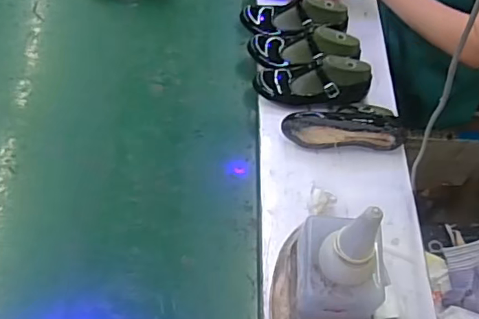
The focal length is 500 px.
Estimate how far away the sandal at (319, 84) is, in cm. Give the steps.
Edges: (252, 83), (372, 79)
Actual size: about 21.1 cm
Size in pixels = sqrt((372 - 252)^2 + (83 - 79)^2) = 120 px
Depth = focal length * actual size / size in pixels = 500 * 21.1 / 120 = 87.9 cm
